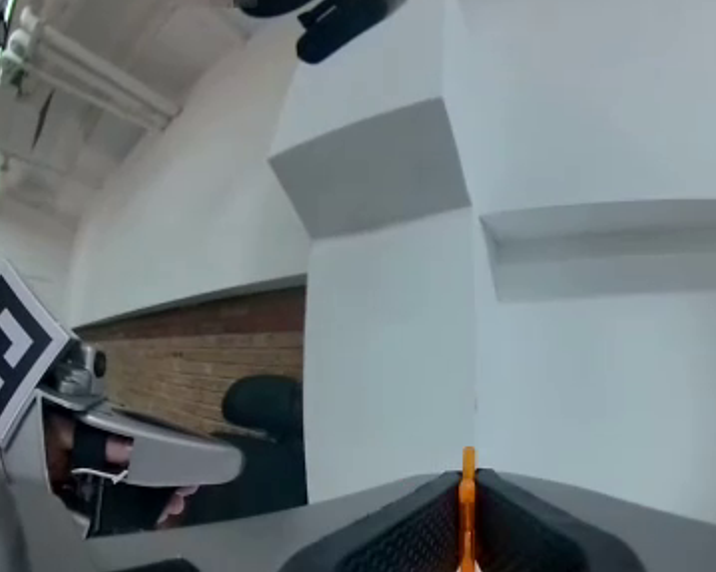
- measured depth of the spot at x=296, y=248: 88.3 centimetres
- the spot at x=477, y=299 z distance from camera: 49.3 centimetres
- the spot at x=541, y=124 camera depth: 50.9 centimetres
